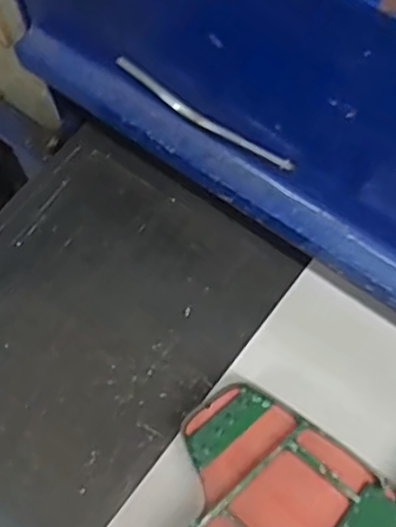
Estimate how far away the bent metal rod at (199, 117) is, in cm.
46.4
